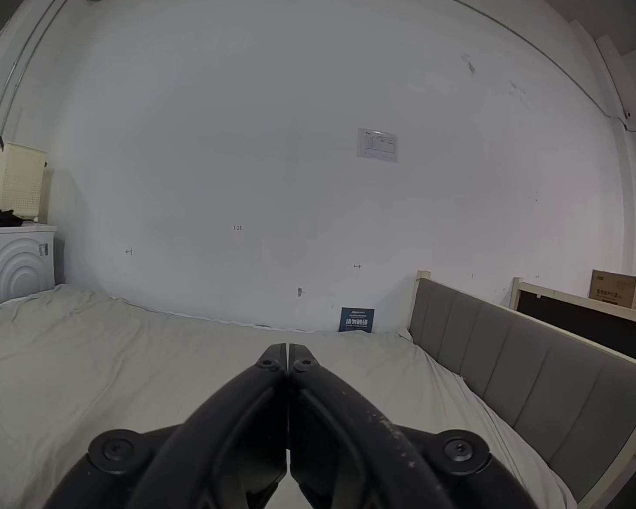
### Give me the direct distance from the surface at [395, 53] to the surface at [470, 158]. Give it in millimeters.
793

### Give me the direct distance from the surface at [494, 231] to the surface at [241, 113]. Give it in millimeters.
1626

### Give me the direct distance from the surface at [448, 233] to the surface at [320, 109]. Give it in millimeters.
965

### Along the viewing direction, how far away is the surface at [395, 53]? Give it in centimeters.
114

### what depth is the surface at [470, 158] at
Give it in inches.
49

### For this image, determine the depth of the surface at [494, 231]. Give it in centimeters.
130

